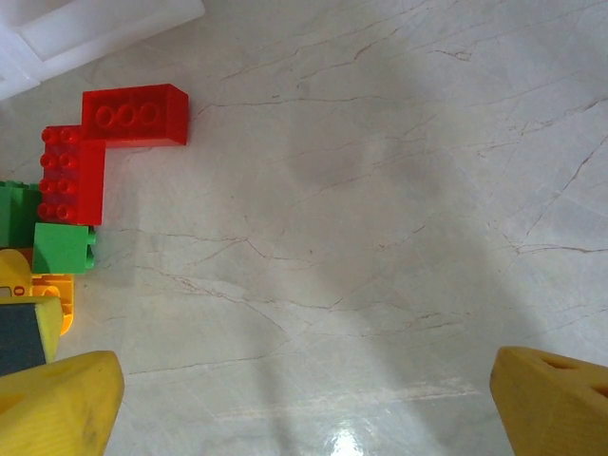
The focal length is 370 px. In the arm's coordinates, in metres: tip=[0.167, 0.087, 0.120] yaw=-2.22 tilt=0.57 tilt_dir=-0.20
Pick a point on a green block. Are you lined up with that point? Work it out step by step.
Green block: pixel (62, 246)
Where the gripper would land: (360, 303)
Offset right in the image ~ -0.183 m
Offset up in the image ~ 0.033 m
Image right, in the arm's axes = (cos(yaw), sin(yaw)) = (cos(-2.22), sin(-2.22)) = (-0.605, -0.797)
Image up, in the arm's axes = (-sin(yaw), cos(yaw)) = (0.797, -0.605)
Move = offset right * image right + offset up * image up = -0.183 * (-0.605, -0.797) + 0.033 * (0.797, -0.605) = (0.137, 0.126) m
Goal = tip + move = (0.167, 0.087) + (0.137, 0.126) = (0.304, 0.213) m
Length of the move = sqrt(0.137**2 + 0.126**2) = 0.186 m
Lined up (within 0.02 m)? 0.186 >= 0.02, so no
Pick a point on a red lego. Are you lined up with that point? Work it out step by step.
Red lego: pixel (146, 116)
Where the gripper would land: (360, 303)
Offset right in the image ~ -0.121 m
Offset up in the image ~ 0.109 m
Image right, in the arm's axes = (cos(yaw), sin(yaw)) = (cos(-2.22), sin(-2.22)) = (-0.605, -0.797)
Image up, in the arm's axes = (-sin(yaw), cos(yaw)) = (0.797, -0.605)
Move = offset right * image right + offset up * image up = -0.121 * (-0.605, -0.797) + 0.109 * (0.797, -0.605) = (0.160, 0.030) m
Goal = tip + move = (0.167, 0.087) + (0.160, 0.030) = (0.327, 0.117) m
Length of the move = sqrt(0.160**2 + 0.030**2) = 0.163 m
Lined up (within 0.02 m)? 0.163 >= 0.02, so no
